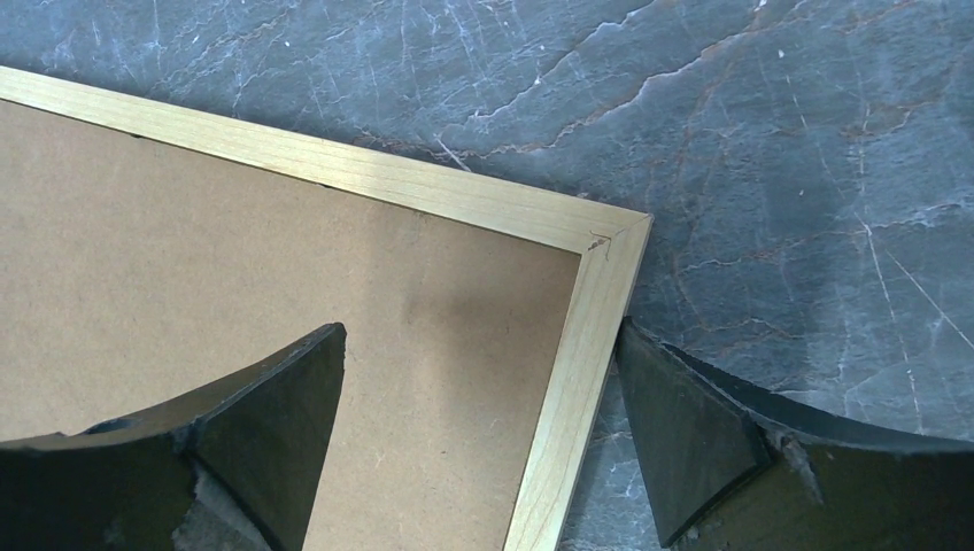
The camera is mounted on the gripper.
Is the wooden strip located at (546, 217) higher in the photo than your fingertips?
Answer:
Yes.
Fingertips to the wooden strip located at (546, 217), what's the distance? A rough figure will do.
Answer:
Around 41 mm.
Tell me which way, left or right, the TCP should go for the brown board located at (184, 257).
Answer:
Left.
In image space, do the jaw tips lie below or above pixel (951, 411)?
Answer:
Above.
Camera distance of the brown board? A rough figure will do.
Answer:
Around 211 mm.
